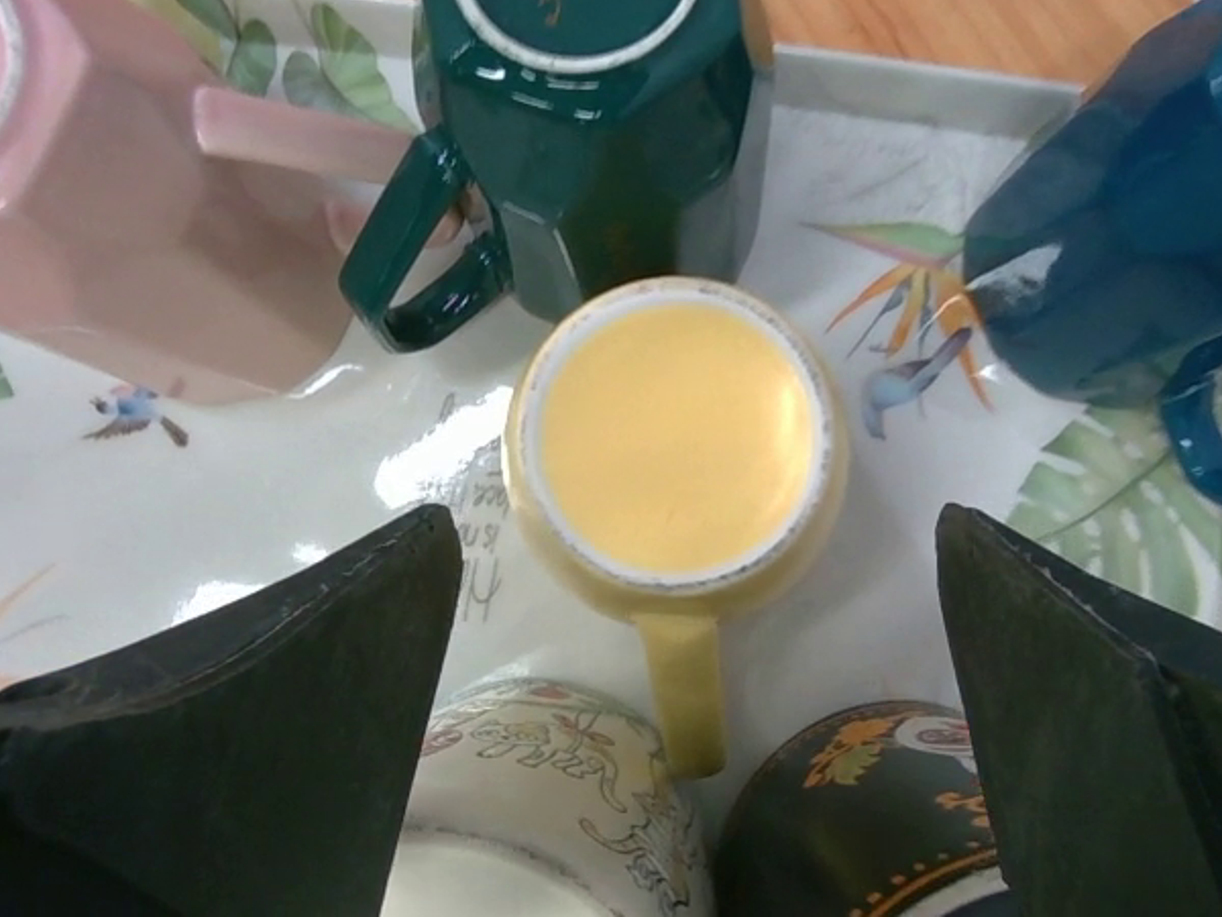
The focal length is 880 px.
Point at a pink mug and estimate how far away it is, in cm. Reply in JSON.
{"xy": [94, 198], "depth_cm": 16.1}
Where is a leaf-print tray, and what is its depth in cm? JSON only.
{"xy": [70, 508], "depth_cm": 25.5}
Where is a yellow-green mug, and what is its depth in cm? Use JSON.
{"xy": [675, 433], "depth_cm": 16.1}
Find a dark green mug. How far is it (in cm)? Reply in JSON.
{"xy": [603, 49], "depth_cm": 15.6}
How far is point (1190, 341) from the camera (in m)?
0.199
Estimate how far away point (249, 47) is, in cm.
27.5
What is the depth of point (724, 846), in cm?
23.2
